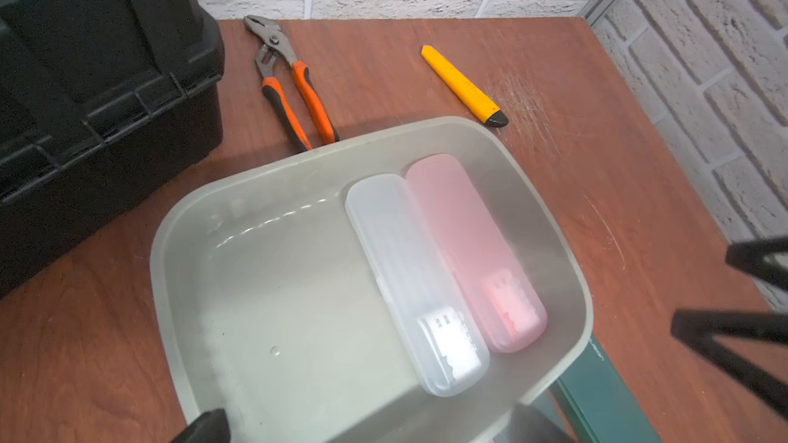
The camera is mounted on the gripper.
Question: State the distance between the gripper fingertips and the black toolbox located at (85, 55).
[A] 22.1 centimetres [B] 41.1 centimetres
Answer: A

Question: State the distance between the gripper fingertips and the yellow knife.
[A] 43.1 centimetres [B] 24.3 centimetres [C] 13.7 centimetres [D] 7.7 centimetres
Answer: A

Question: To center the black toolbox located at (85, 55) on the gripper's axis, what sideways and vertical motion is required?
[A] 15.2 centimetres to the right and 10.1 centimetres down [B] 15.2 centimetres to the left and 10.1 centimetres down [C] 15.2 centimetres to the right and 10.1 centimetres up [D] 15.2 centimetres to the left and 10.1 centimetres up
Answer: D

